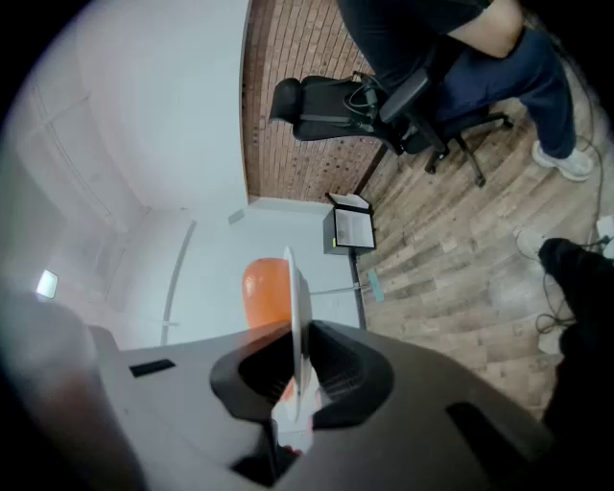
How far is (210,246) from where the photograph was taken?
1498 mm

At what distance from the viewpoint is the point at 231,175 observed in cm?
131.2

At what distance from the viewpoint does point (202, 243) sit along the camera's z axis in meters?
1.50

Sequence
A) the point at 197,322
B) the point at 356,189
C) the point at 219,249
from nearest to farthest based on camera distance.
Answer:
the point at 197,322 → the point at 219,249 → the point at 356,189

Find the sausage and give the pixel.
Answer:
(264,293)

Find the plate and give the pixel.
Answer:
(294, 288)

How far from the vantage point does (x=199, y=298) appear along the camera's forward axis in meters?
1.22

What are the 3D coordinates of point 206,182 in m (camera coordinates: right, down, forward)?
(-1.113, -0.683, 1.324)

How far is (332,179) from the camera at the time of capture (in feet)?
5.35

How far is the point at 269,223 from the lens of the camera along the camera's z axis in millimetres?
1803

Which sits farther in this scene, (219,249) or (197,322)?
(219,249)

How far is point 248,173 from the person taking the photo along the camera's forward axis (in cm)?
148.4

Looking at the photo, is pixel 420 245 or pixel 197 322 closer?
pixel 420 245

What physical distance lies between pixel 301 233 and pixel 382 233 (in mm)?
949

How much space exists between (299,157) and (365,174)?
0.79m

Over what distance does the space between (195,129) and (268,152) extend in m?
0.72

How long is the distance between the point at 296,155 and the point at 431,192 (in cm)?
126.0

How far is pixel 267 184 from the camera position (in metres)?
1.65

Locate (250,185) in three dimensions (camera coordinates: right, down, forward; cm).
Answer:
(-70.6, -73.0, 163.7)
